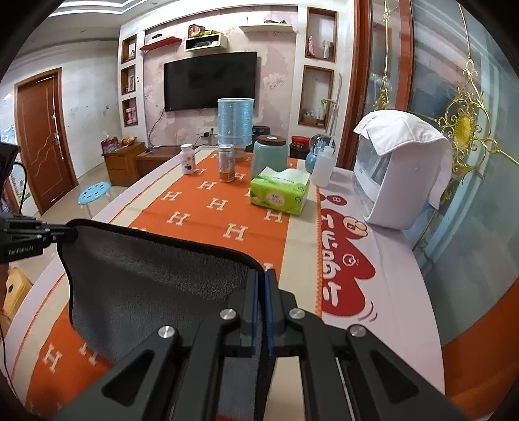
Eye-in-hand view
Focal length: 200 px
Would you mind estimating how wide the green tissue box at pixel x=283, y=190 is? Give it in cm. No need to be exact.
Looks like 14 cm.

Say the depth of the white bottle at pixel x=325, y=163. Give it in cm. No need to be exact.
Estimated at 58 cm.

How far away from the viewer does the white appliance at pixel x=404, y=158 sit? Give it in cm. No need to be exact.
Around 33 cm.

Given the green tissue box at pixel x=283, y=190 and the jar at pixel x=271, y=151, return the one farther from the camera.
The jar, I'd say.

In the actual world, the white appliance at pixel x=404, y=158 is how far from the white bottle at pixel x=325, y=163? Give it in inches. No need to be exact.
It's about 11 in.

